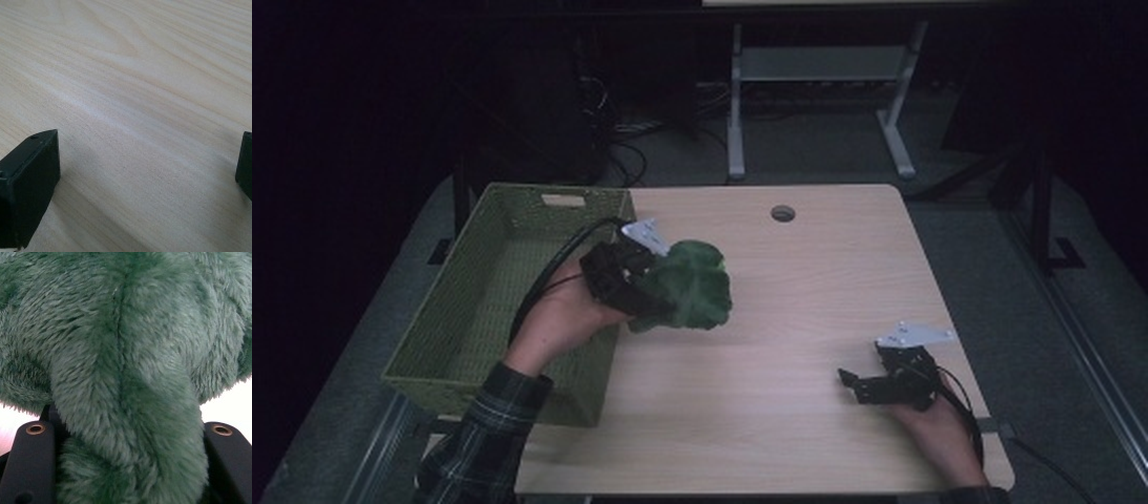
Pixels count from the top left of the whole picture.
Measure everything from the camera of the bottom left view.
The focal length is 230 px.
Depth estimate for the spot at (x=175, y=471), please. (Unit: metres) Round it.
0.06 metres
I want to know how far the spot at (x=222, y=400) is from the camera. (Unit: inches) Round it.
11 inches
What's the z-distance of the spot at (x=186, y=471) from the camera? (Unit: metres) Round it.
0.06 metres
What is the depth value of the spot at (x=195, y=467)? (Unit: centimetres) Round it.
7 centimetres
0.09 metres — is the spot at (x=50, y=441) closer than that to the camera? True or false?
True
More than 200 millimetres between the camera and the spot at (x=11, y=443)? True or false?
True
